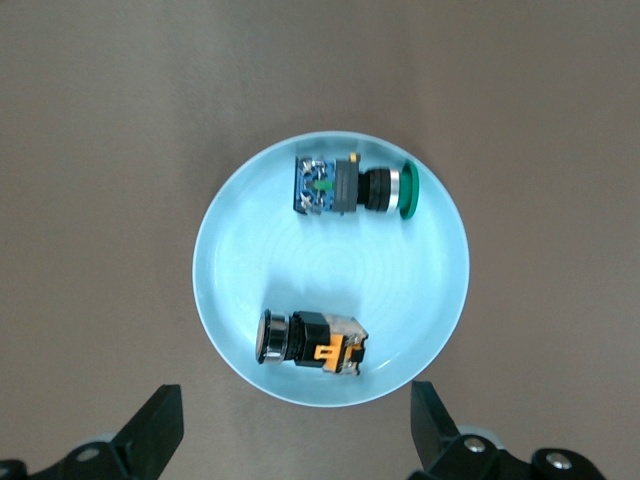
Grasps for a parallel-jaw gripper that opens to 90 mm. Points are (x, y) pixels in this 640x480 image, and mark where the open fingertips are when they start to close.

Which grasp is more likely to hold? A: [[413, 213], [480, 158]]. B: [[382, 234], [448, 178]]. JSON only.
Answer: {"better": "B", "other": "finger_hits_object"}

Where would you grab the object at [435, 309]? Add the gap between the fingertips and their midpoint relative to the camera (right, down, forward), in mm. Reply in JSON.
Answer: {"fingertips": [[342, 238], [374, 114]], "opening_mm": 85, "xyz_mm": [24, -45, 261]}

